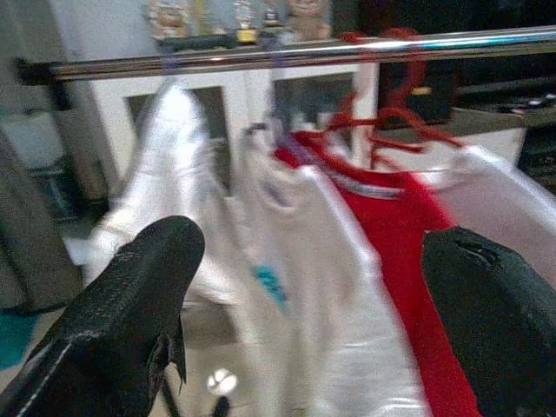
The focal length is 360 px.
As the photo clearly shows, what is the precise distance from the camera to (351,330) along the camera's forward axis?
298 mm

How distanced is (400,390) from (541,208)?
195 millimetres

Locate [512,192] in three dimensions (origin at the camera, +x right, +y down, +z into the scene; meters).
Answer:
(0.190, -0.014, 0.287)

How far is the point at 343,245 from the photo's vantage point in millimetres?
294

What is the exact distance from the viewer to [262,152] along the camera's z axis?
42.3 centimetres

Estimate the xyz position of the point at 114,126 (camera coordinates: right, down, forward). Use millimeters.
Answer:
(-401, -201, 846)

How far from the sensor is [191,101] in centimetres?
37.3

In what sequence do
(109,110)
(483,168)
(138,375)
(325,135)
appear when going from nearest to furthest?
1. (138,375)
2. (483,168)
3. (325,135)
4. (109,110)

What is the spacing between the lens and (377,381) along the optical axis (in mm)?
316

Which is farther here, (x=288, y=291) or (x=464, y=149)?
(x=288, y=291)

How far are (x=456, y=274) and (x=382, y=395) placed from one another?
286mm

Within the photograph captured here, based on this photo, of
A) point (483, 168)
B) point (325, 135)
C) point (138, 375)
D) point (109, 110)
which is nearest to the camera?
point (138, 375)

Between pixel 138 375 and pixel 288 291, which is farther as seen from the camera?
pixel 288 291

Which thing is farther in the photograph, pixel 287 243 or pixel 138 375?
pixel 287 243

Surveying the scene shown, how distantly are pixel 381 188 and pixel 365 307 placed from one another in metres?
0.123

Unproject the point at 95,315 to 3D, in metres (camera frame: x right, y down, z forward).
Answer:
(-0.032, 0.018, 0.060)

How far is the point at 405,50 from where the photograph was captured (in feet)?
1.104

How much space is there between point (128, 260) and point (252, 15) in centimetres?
120.2

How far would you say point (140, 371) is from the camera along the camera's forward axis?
0.217 feet

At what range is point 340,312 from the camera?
0.304 meters

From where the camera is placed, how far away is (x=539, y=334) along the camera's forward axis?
0.061 m

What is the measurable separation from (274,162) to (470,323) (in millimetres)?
340

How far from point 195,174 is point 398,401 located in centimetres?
28.5
